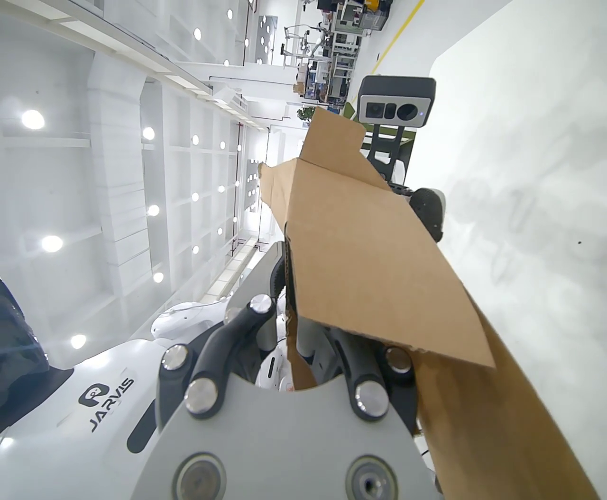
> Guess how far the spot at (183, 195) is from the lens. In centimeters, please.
481.1 centimeters.
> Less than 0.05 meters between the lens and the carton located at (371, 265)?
No.
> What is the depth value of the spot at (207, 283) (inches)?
231.8 inches.
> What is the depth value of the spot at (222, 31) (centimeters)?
468.2 centimeters.
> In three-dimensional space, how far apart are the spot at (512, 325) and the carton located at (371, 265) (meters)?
0.310 meters.
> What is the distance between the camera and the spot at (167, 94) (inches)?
156.4 inches.
